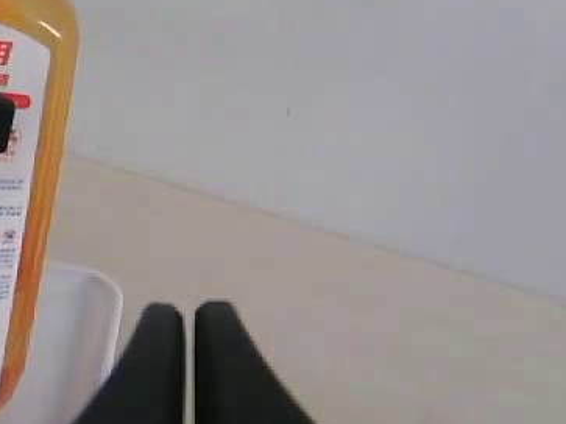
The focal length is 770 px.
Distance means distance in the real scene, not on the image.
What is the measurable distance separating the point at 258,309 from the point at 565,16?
310 mm

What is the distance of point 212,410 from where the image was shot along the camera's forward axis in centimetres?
8.9

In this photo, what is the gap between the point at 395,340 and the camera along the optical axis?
22.69 inches

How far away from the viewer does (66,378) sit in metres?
0.434

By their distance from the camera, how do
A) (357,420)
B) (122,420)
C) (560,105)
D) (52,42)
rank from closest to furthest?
(122,420) → (52,42) → (357,420) → (560,105)

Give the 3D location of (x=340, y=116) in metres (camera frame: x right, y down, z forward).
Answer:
(0.047, -0.079, 0.638)

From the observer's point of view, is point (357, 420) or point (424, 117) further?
point (424, 117)

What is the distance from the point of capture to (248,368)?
96 millimetres

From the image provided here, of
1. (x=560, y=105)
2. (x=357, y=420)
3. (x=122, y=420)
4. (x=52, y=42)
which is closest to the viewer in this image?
(x=122, y=420)

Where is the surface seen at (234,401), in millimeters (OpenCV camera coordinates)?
(-6, 21, 88)

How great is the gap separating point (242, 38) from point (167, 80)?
0.075 m

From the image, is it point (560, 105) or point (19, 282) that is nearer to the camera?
point (19, 282)

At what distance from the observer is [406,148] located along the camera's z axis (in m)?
0.647

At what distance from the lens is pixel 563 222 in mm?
665

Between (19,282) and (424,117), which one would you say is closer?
(19,282)

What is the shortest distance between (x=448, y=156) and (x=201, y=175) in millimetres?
209

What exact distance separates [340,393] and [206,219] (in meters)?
0.212

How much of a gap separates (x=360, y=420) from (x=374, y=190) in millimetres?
234

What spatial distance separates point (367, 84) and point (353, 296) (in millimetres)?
168

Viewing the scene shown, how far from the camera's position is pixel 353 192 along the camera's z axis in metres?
0.672

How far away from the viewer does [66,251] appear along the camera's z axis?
1.799 feet

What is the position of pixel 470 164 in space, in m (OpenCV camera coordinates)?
(0.151, -0.040, 0.649)

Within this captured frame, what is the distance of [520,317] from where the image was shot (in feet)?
2.187
